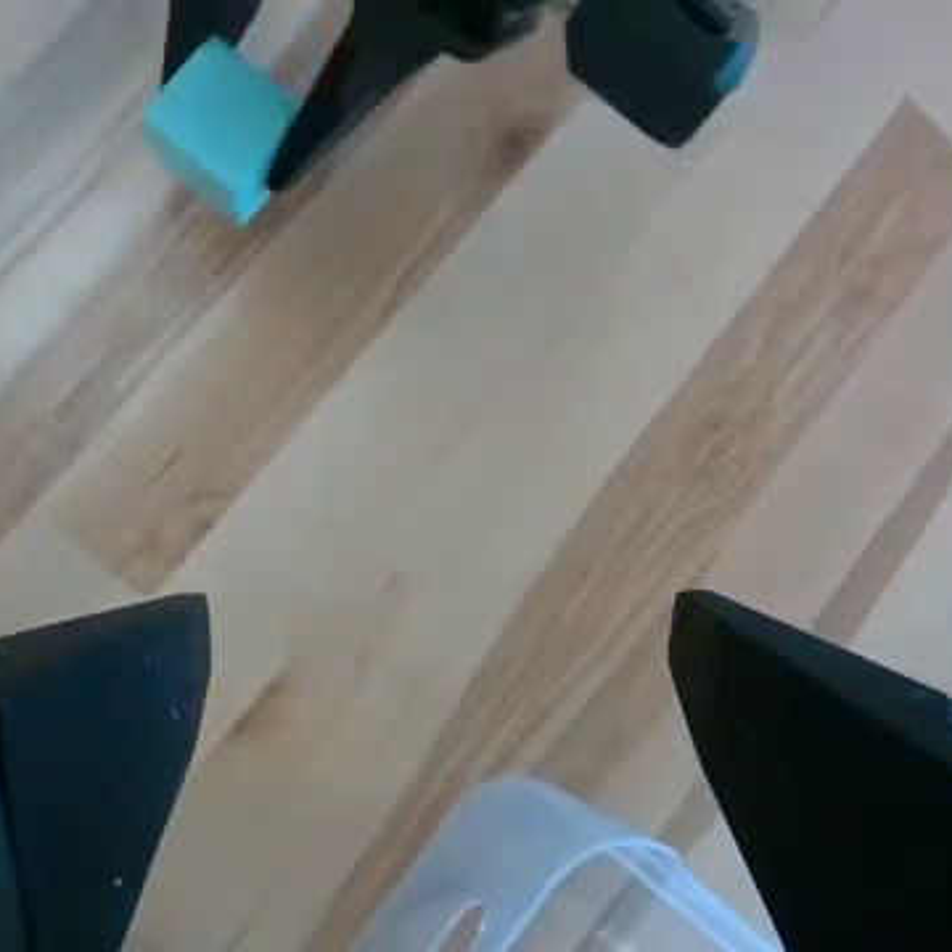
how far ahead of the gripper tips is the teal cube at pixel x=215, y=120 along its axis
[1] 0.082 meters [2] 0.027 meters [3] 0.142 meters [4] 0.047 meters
3

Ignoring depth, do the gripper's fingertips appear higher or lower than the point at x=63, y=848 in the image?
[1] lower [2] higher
2

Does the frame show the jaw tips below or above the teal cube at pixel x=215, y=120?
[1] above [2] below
2

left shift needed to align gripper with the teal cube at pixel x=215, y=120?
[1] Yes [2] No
1

